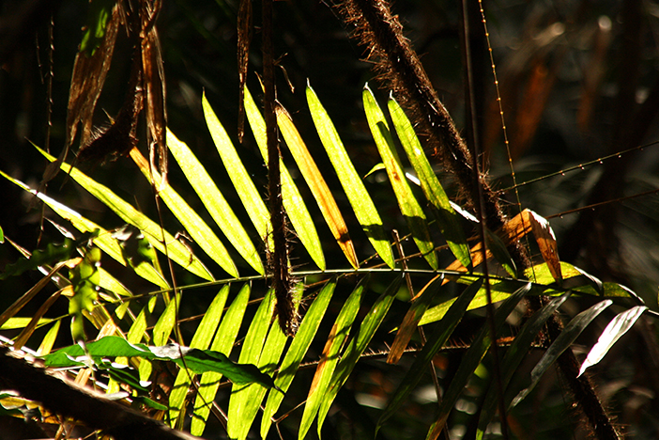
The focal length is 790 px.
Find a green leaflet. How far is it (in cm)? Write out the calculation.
Location: (163, 354)
Endpoints: (45, 356), (272, 379)
Apparent size = sqrt((272 - 45)^2 + (379 - 356)^2) = 228 px
Real size: about 19.6 cm
Depth = focal length * real size / apparent size = 790 * 19.6 / 228 = 67.9 cm
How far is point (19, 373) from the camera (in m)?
0.620
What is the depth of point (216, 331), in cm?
90.7
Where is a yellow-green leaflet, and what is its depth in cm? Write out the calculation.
Location: (350, 179)
Endpoints: (307, 86), (393, 267)
Apparent size = sqrt((393 - 307)^2 + (267 - 86)^2) = 200 px
Real size: about 21.9 cm
Depth = focal length * real size / apparent size = 790 * 21.9 / 200 = 86.5 cm
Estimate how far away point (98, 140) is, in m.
0.674
